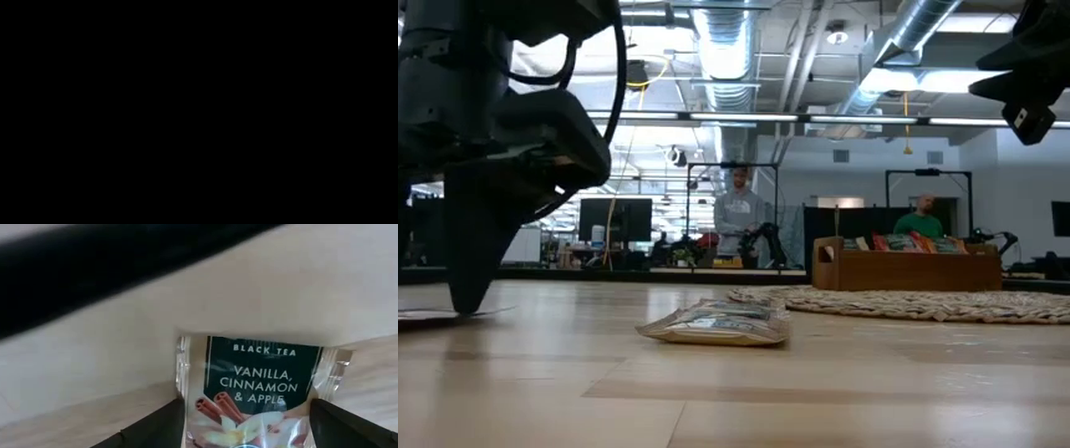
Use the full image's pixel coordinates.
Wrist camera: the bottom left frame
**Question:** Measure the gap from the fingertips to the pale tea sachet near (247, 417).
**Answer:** About 0.2 cm.

